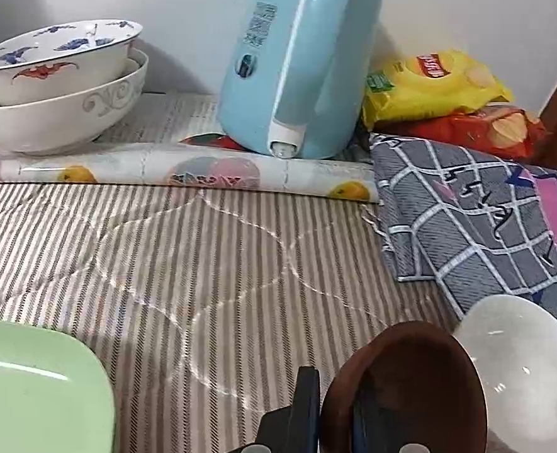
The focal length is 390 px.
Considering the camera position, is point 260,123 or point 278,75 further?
point 260,123

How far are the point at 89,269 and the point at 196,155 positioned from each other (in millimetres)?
128

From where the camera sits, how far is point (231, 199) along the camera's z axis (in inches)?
13.01

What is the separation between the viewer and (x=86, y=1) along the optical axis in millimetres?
361

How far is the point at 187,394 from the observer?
208 mm

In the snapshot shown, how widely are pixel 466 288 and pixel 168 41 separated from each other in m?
0.41

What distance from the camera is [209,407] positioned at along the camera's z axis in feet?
0.67

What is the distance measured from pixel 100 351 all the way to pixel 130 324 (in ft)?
0.09

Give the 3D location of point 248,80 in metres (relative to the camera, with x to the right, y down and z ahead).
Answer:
(-0.029, -0.132, 0.331)

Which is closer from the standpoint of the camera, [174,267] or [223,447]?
[223,447]

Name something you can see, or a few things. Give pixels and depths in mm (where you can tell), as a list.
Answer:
- dark brown bowl (413,397): 118 mm
- green plates (4,441)

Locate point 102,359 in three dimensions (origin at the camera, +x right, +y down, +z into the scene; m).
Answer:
(-0.112, 0.077, 0.213)

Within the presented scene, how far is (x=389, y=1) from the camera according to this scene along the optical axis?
1.317 feet

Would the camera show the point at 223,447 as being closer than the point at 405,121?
Yes

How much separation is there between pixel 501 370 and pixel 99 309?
283 millimetres

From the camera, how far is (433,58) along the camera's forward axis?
1.339 feet

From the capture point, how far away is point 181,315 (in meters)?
0.25

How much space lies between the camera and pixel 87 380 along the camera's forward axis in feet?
0.58
